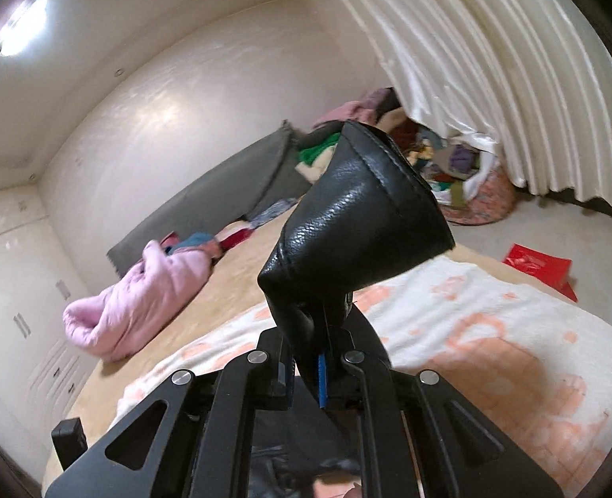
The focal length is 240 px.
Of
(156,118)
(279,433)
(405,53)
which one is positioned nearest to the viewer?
(279,433)

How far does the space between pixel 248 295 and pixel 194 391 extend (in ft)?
2.493

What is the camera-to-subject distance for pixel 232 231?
1.744 metres

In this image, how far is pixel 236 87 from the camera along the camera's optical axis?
1.824 m

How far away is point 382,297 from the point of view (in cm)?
43.1

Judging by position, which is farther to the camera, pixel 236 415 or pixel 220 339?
pixel 220 339

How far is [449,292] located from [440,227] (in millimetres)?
359

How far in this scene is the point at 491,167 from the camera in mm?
944

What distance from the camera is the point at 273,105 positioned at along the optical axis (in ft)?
6.325

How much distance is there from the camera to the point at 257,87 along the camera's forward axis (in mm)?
1858

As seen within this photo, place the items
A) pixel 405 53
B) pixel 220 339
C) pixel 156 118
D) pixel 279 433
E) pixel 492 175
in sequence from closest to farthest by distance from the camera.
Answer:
pixel 279 433, pixel 220 339, pixel 492 175, pixel 405 53, pixel 156 118

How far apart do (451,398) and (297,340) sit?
0.058m

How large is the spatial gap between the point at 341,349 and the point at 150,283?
114.5 centimetres

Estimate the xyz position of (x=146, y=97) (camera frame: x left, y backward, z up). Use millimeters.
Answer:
(1580, -1657, 1501)

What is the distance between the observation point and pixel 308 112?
6.525 feet

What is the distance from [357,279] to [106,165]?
2.788 metres

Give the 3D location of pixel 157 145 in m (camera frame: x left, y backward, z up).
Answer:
(1.403, -1.827, 0.976)

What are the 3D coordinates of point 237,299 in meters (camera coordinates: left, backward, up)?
(0.238, -0.811, -0.177)

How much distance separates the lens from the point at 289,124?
74.82 inches

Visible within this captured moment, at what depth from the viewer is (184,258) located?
4.051ft

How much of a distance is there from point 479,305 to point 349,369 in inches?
12.52

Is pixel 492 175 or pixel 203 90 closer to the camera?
pixel 492 175

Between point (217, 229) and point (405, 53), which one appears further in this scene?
point (217, 229)
